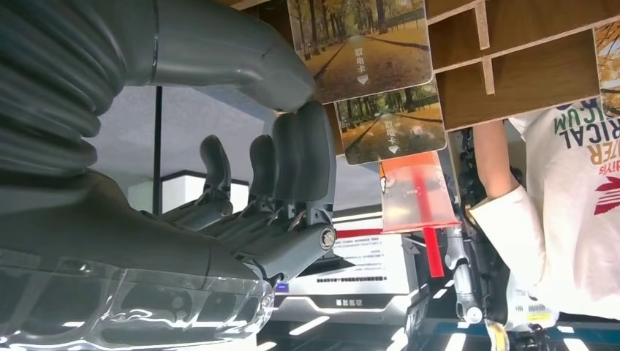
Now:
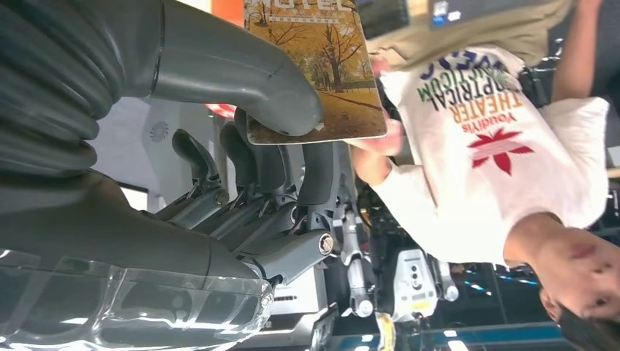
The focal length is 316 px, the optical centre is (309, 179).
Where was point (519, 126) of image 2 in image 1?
out of view
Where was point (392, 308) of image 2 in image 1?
[505, 317]
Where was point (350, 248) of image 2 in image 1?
[456, 253]
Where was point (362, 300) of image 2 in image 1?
[470, 306]
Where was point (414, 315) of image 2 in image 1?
[531, 326]
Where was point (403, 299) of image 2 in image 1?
[518, 309]
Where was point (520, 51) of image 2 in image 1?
out of view
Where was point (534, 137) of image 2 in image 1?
out of view
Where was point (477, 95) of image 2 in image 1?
out of view
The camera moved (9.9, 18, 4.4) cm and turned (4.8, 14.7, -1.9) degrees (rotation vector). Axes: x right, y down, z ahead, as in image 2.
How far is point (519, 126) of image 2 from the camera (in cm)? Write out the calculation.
Match in image 1: out of view, so can't triangulate
Depth: about 67.5 cm
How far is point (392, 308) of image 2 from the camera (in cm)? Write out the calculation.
Match in image 1: (505, 317)
Lens distortion: small
Corrected for the turn = (505, 317) rotated by (-4.8, -14.7, 1.9) degrees = (407, 337)
Disparity in y = 337 - 308 = 29 px
Pixels from centre = 337 - 179 = 158 px
Depth = (focal length * move down - pixels from centre * move ahead) / disparity = (316 * 18 - 158 * 4.4) / 29 = (5688 - 695.2) / 29 = 4992.8 / 29 = 172.2 cm
